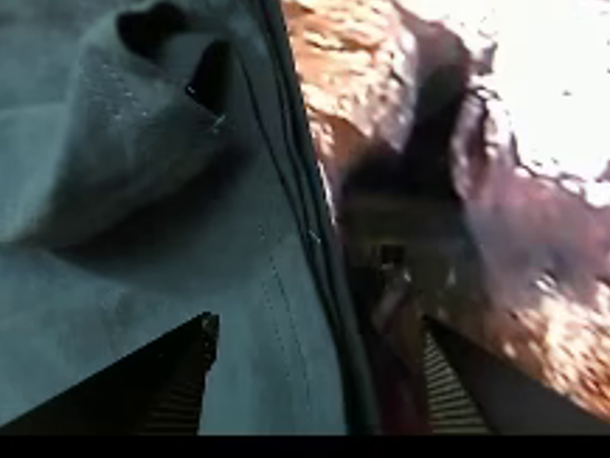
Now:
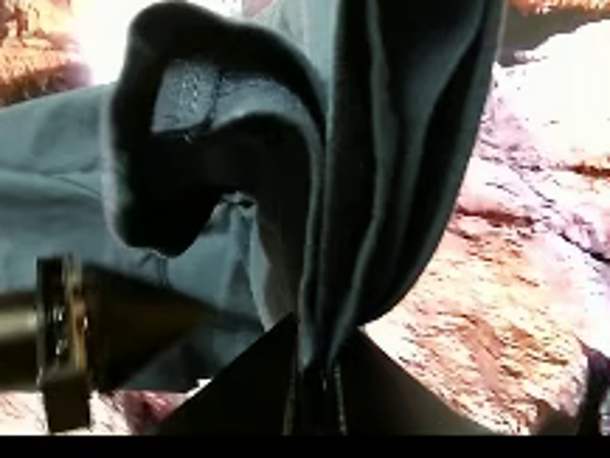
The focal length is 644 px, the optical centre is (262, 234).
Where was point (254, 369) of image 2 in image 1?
on the gripper
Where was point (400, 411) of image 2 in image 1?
on the gripper
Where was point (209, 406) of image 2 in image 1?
on the gripper
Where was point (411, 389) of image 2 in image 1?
on the gripper
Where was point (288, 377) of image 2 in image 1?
on the gripper
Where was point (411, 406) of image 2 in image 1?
on the gripper
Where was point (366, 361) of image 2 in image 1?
on the gripper
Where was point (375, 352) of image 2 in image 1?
on the gripper
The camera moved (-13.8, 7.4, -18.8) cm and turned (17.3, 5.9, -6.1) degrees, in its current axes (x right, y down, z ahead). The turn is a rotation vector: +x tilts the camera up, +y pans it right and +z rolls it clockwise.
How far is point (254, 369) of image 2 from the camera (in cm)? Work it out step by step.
Same point in image 1: it moves with the camera, so can't triangulate
Depth ≈ 12.8 cm
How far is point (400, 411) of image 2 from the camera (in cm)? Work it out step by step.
Same point in image 1: it moves with the camera, so can't triangulate
Depth ≈ 11.0 cm
